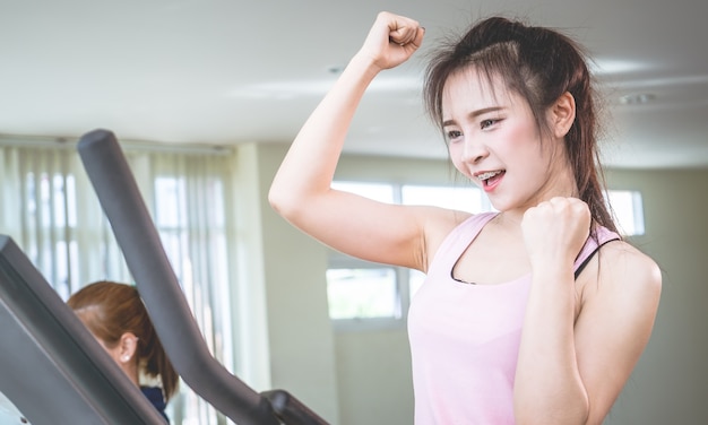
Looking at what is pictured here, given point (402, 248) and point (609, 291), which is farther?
point (402, 248)

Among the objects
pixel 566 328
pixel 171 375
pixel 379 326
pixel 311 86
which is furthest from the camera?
pixel 379 326

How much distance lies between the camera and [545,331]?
2.81 ft

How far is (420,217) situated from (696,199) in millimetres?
10173

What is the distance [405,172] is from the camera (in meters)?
8.78

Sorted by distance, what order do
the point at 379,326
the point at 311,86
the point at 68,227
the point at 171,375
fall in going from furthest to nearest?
the point at 379,326
the point at 68,227
the point at 311,86
the point at 171,375

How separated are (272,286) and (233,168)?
3.53 ft

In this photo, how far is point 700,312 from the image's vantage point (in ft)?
34.3

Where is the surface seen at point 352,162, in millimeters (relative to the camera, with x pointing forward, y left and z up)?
(8422, 15, 438)

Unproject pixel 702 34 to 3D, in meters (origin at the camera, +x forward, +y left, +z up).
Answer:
(5.33, -1.92, 0.98)

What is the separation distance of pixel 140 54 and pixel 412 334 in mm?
4386

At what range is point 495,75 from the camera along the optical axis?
1.01 m

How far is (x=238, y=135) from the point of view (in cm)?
757

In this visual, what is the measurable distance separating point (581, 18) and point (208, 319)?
4144mm

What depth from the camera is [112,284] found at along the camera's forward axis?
2502 millimetres

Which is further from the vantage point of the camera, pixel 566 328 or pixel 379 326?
pixel 379 326

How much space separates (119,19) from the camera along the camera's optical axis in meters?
4.51

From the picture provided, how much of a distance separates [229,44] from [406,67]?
1157 mm

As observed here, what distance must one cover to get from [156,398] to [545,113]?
1.55m

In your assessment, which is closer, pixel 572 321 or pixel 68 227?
pixel 572 321

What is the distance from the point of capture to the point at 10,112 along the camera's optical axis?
6.27m

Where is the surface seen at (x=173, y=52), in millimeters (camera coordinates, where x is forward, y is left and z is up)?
(5109, 953, 845)

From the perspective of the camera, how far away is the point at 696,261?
1051cm
